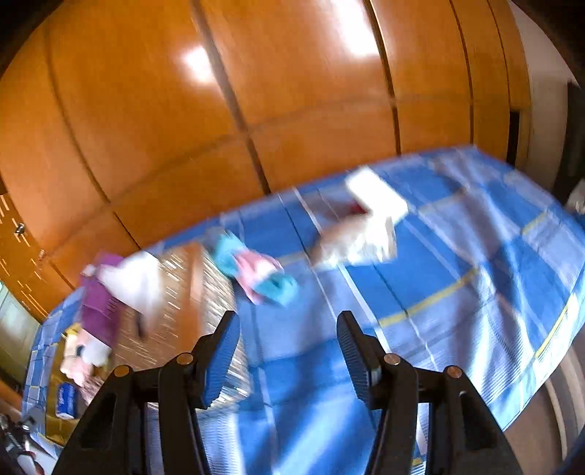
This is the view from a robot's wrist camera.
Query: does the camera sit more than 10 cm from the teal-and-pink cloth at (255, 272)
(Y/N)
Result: Y.
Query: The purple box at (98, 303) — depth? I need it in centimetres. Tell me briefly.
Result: Somewhere near 17.8 cm.
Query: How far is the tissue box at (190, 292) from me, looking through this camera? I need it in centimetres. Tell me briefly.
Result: 18.2 cm from the camera.
